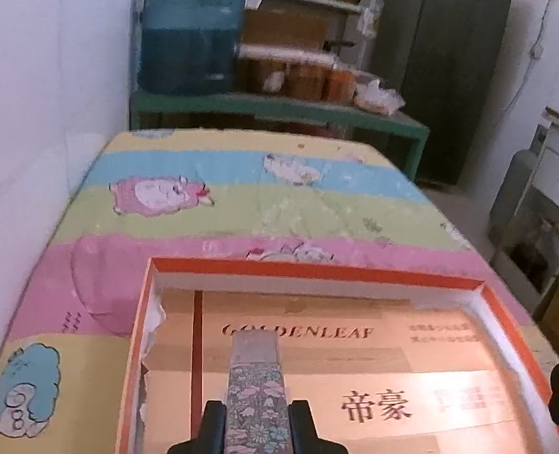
Estimate the camera's range to the floral rectangular bottle at (256, 414). In centimetres, please.
9.8 cm
Estimate how far from the lens the striped cartoon cloth at (264, 204) is. In centimetres, please.
43.7 cm
How far away does the spot at (181, 82) sit from the point where this was shot, in centimetres?
88.6 cm
Please verify whether the lens is less than 30 cm from the spot at (466, 254). Reply YES or NO.
NO
How far off is the striped cartoon cloth at (264, 204) from the spot at (447, 103), in centimetres?
194.5 cm
